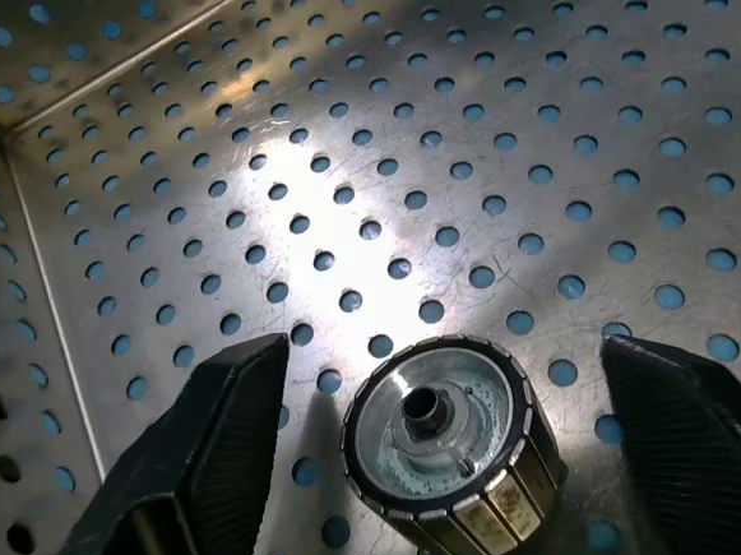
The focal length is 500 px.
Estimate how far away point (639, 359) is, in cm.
8.5
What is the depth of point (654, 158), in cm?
12.8
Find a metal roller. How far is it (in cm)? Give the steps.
Position in the image: (450, 456)
Endpoints: (357, 495), (541, 413)
Size in the image = √((541 − 357)² + (495 − 413)²) = 201 px
Physical size ≈ 3.4 cm
Depth = focal length × physical size ÷ size in the image = 500 × 3.4 ÷ 201 = 8.5 cm
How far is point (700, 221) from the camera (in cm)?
11.8
